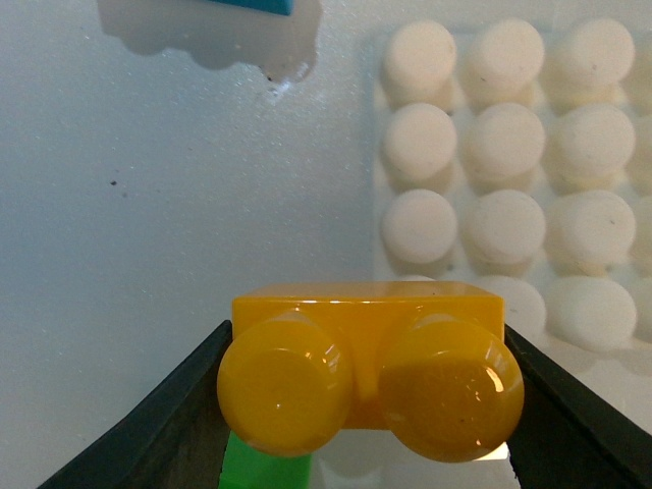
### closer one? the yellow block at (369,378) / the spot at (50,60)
The yellow block at (369,378)

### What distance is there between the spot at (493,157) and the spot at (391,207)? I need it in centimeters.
4.0 centimeters

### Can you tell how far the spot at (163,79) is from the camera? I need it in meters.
0.176 meters

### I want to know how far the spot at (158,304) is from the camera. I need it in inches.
6.8 inches

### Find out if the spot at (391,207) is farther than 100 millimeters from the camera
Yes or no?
Yes

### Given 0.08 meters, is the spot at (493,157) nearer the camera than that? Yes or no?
No

